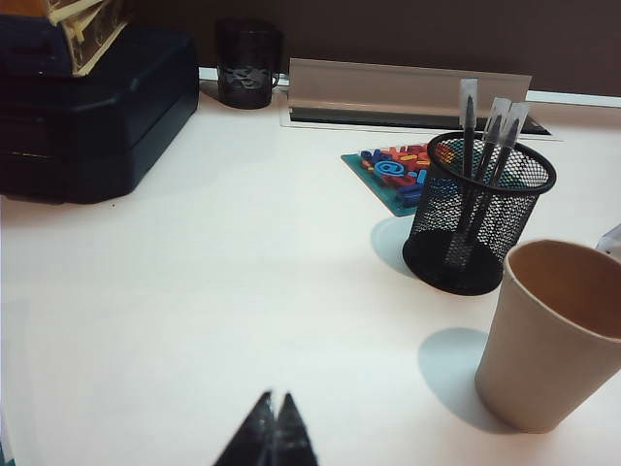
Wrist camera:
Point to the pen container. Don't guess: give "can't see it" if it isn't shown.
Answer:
(x=480, y=218)
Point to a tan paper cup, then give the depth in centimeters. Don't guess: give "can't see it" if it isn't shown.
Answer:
(x=549, y=335), 20.8 cm
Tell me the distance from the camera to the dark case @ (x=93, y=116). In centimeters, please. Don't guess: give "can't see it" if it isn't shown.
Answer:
35.3 cm.
